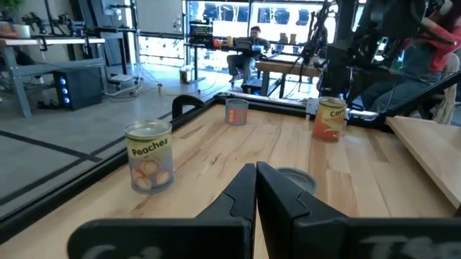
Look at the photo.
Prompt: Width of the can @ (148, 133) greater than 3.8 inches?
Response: no

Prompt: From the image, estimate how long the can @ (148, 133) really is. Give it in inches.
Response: about 4.5 inches

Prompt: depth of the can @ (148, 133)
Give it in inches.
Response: about 13.3 inches

